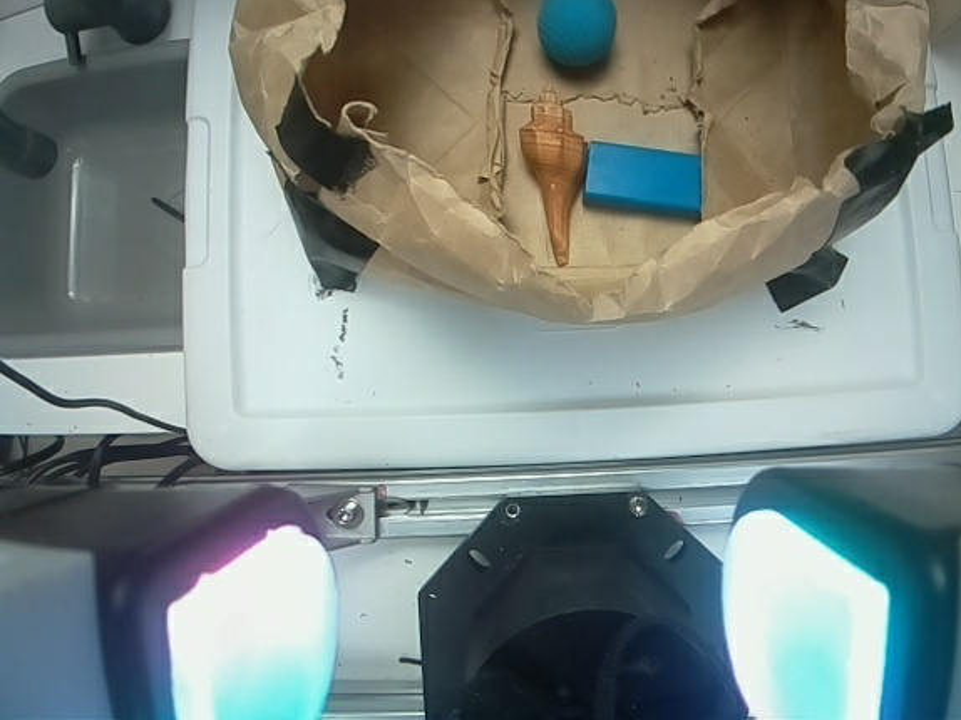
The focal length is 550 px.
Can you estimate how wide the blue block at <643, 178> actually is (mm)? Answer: 32
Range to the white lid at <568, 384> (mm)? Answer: 284
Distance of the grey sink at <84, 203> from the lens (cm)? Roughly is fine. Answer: 33
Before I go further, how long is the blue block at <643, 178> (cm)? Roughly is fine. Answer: 6
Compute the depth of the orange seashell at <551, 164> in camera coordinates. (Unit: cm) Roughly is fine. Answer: 27
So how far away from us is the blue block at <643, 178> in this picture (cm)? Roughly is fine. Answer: 28
